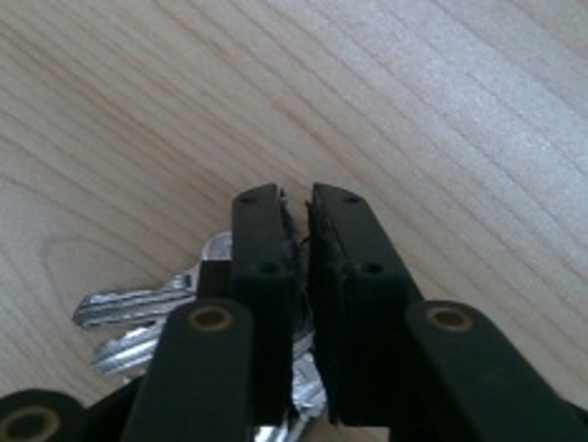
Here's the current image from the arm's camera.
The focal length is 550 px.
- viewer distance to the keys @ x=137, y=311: 11 centimetres
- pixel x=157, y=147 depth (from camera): 12 centimetres
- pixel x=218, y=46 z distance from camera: 12 centimetres
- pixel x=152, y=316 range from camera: 10 centimetres
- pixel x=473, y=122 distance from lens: 12 centimetres
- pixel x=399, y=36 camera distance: 11 centimetres
